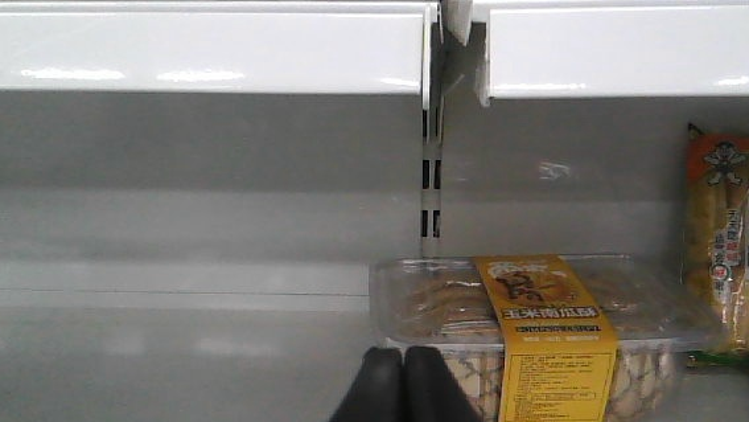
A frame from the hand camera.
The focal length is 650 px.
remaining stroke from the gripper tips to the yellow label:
262 mm.
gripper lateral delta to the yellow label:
98 mm right.
